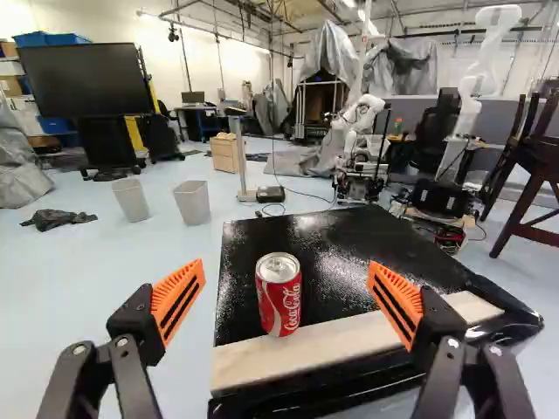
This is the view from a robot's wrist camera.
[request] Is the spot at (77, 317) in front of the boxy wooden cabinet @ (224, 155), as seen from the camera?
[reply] yes
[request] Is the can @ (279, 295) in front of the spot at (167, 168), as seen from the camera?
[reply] yes
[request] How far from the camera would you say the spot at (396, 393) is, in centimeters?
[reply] I'd say 26.2 cm.
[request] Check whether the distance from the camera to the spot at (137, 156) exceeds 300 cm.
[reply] yes
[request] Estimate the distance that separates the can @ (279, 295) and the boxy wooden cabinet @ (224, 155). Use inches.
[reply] Around 144.3 in.
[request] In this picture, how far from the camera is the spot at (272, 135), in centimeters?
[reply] Around 695.4 cm.
